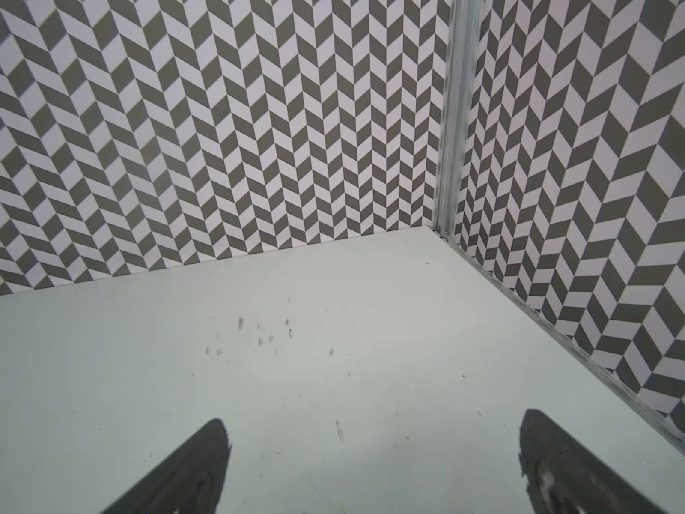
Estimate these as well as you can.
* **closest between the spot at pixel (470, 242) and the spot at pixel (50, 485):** the spot at pixel (50, 485)
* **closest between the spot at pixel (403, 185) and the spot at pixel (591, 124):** the spot at pixel (591, 124)
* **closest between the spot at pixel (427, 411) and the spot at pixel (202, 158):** the spot at pixel (427, 411)
